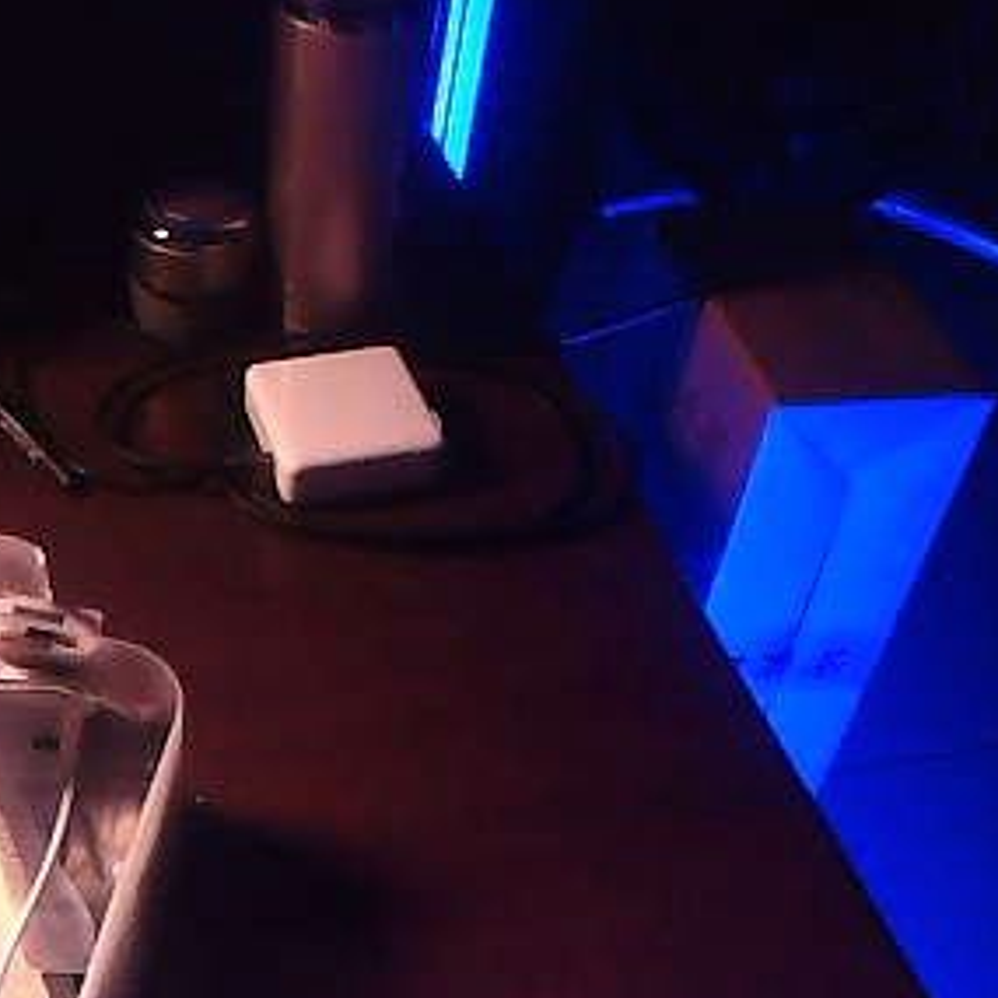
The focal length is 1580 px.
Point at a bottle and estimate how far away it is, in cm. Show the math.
Position in the image: (344, 26)
Opposite edges: (270, 112), (407, 118)
Apparent span = √((407 - 270)² + (118 - 112)²) = 137 px
Physical span ≈ 6.5 cm
Distance from the camera = focal length × physical span / apparent span = 1580 × 6.5 / 137 = 75.0 cm
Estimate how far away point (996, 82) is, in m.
2.095
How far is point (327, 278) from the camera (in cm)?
80.0
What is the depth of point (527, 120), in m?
1.138
